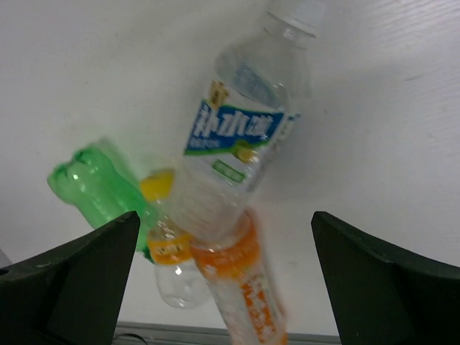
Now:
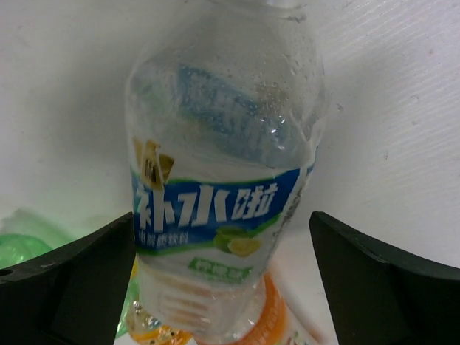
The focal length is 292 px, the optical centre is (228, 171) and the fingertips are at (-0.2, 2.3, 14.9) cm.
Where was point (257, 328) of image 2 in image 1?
[235, 248]
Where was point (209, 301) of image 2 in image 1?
[214, 200]
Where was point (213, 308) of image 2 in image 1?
[214, 208]
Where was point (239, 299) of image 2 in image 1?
[232, 205]
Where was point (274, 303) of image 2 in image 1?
[251, 239]
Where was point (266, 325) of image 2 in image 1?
[242, 249]
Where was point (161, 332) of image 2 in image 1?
[170, 245]
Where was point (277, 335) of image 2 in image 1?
[248, 261]
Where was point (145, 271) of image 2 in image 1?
[184, 168]
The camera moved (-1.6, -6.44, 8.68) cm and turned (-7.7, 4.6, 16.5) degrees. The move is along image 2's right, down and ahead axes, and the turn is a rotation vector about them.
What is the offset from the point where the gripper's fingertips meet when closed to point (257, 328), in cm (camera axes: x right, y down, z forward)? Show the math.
In image 1: (235, 248)
Lens distortion: small
With the camera's turn undone = (235, 248) rotated by (7.7, -4.6, -16.5) degrees = (227, 206)
Disparity in y = 206 − 328 = -122 px
Pixels from centre = 206 − 171 = 35 px
Depth = (focal length × move down − pixels from centre × move ahead) ÷ disparity = (292 × (-6.44) − 35 × 8.68) ÷ (-122) = (-1880.48 − 303.8) ÷ (-122) = -2184.28 ÷ (-122) = 17.9 cm
Right of the camera = (x − centre x) × depth ÷ focal length = (257 − 228) × 17.9 ÷ 292 = 1.8 cm
Down from the camera = (y − centre y) × depth ÷ focal length = (328 − 171) × 17.9 ÷ 292 = 9.6 cm
Offset = (right, down, depth) − fingertips = (1.8, 9.6, 17.9) − (-0.2, 2.3, 14.9) = (2.0, 7.3, 3.0) cm
Between the fingers? no
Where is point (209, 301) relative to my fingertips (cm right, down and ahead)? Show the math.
In image 1: (214, 200)
Lens distortion: small
With the camera's turn undone = (214, 200) rotated by (7.7, -4.6, -16.5) degrees = (194, 167)
Disparity in y = 167 − 301 = -134 px
Pixels from centre = 167 − 171 = -4 px
Depth = (focal length × move down − pixels from centre × move ahead) ÷ disparity = (292 × (-6.44) − (-4) × 8.68) ÷ (-134) = (-1880.48 − (-34.72)) ÷ (-134) = -1845.76 ÷ (-134) = 13.8 cm
Right of the camera = (x − centre x) × depth ÷ focal length = (209 − 228) × 13.8 ÷ 292 = -0.9 cm
Down from the camera = (y − centre y) × depth ÷ focal length = (301 − 171) × 13.8 ÷ 292 = 6.1 cm
Offset = (right, down, depth) − fingertips = (-0.9, 6.1, 13.8) − (-0.2, 2.3, 14.9) = (-0.7, 3.8, -1.1) cm
Between the fingers? maybe
